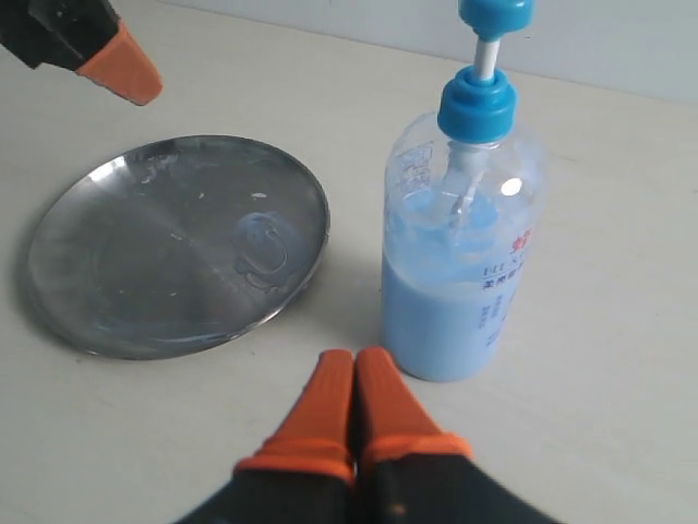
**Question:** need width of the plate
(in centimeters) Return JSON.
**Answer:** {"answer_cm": 25.9}

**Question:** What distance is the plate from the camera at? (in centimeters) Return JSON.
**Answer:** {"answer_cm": 47.5}

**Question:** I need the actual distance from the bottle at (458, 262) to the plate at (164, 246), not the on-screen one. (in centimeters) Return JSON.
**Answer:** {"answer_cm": 29.1}

